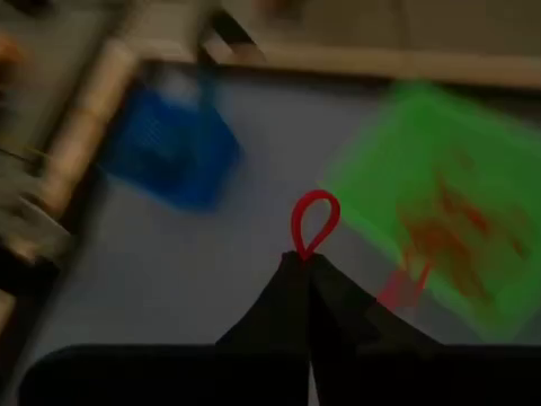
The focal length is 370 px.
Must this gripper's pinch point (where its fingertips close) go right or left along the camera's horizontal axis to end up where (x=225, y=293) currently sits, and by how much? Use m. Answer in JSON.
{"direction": "left", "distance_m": 0.055}

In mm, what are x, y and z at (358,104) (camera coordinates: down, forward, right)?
(-95, 355, 86)

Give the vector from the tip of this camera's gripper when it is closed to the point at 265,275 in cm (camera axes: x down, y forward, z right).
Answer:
(5.0, 23.8, -1.6)

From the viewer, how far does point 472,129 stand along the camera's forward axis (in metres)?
0.272

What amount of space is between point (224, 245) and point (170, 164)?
0.347ft

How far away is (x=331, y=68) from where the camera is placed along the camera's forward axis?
1.225ft

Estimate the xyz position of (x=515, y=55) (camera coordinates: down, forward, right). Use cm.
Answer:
(-11.7, 28.7, 19.4)

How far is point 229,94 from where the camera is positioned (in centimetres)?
44.4

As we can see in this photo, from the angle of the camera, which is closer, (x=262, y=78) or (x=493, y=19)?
(x=493, y=19)

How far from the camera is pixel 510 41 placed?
0.293 metres

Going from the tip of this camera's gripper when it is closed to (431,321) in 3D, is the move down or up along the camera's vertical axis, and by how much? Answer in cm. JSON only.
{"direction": "down", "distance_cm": 6.9}

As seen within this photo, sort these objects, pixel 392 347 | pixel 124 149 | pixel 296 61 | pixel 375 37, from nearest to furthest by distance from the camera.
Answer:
pixel 392 347
pixel 375 37
pixel 296 61
pixel 124 149

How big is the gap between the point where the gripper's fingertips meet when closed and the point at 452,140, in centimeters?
22.9

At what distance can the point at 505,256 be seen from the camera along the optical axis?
0.769 ft

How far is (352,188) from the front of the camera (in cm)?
30.5

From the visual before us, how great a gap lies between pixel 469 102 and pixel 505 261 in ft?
0.463

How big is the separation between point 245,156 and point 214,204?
0.063m

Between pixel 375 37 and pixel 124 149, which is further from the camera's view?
pixel 124 149

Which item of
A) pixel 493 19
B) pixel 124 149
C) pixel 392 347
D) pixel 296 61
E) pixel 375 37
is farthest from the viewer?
pixel 124 149

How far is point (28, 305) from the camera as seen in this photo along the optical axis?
19.65 inches

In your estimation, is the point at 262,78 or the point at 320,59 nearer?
the point at 320,59

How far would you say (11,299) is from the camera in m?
0.508

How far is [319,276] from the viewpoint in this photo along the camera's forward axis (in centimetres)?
8.7

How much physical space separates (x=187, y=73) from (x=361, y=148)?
0.904ft

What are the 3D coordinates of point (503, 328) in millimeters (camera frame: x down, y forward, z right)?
(85, 246, 158)

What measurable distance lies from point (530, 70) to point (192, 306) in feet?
1.188

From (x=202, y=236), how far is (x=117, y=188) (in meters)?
0.170
